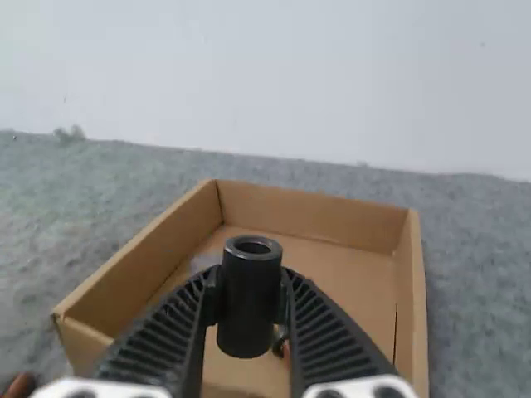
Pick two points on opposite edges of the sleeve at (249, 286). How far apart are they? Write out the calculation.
Actual span ≈ 3.7 cm
Edges: (244, 357), (253, 235)
Apparent span = √((253 - 244)² + (357 - 235)²) = 122 px
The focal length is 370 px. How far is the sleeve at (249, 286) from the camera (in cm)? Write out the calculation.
Depth = focal length × actual span / apparent span = 370 × 3.7 / 122 = 11.2 cm
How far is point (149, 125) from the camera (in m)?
0.44
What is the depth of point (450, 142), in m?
0.36
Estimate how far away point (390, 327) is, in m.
0.20
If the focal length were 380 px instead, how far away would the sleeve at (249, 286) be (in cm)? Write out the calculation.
Depth = focal length × actual span / apparent span = 380 × 3.7 / 122 = 11.5 cm
